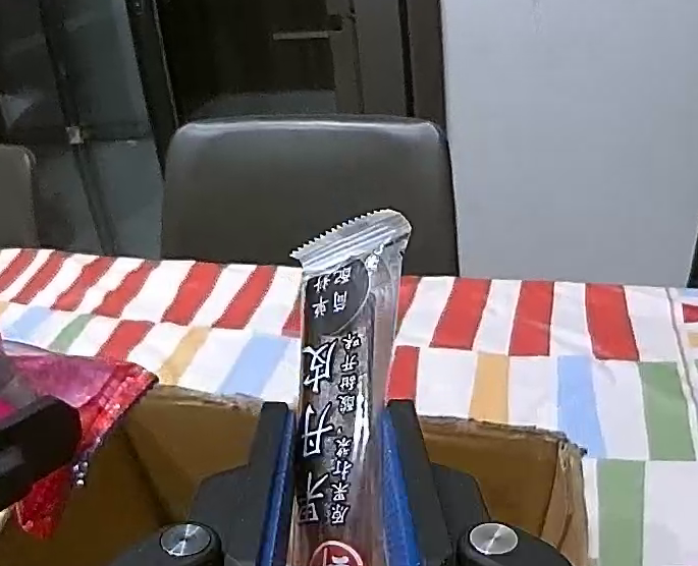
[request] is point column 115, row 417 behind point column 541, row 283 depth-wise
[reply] no
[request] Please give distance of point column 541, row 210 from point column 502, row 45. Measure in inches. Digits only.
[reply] 15.2
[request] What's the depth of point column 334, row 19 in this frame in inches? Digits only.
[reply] 59.1
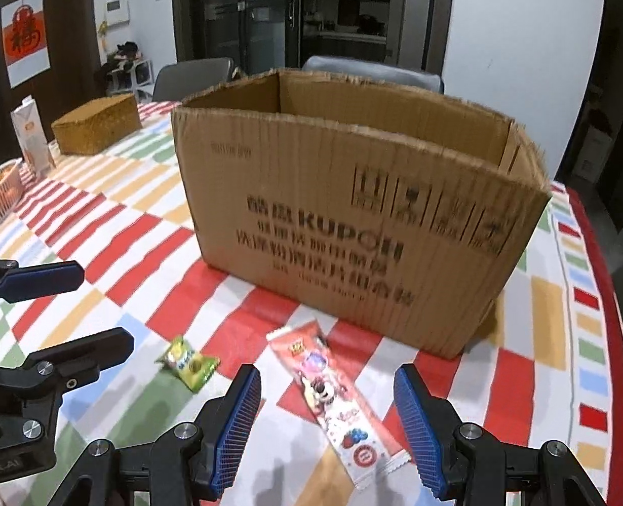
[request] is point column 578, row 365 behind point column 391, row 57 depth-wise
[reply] no
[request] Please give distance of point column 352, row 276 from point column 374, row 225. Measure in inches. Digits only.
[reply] 1.8
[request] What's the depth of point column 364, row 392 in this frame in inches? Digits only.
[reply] 7.7
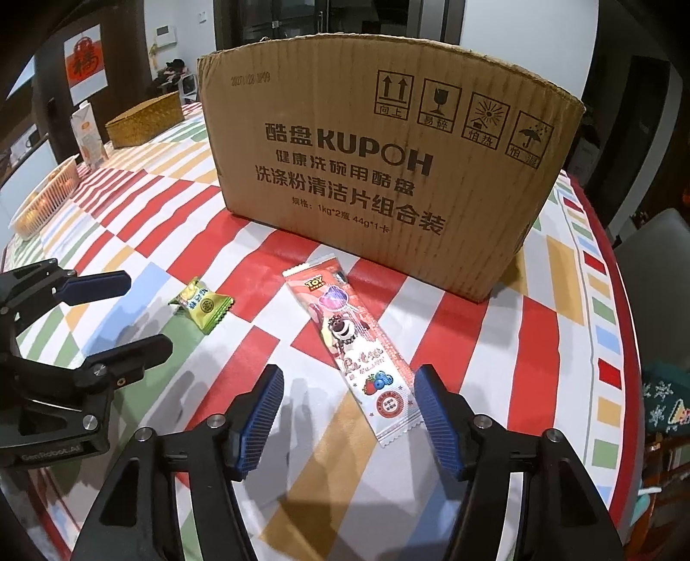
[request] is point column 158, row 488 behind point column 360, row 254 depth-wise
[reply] no
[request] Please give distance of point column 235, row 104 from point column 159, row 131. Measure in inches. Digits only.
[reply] 23.1
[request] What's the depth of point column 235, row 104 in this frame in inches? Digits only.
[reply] 5.0
